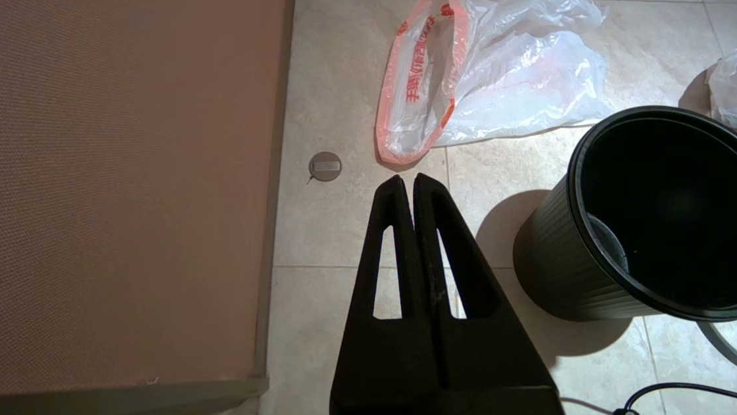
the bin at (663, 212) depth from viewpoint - 0.616 meters
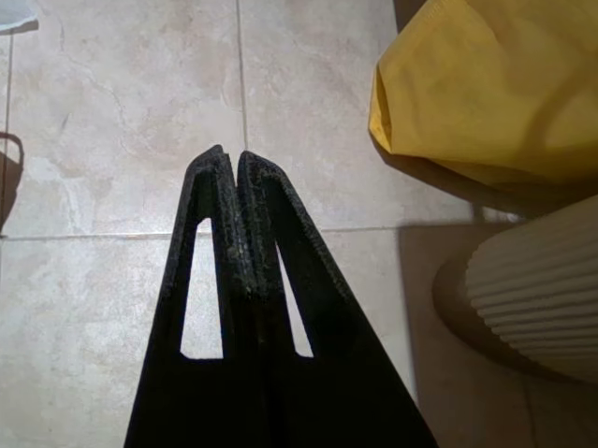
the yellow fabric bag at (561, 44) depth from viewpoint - 0.541 meters
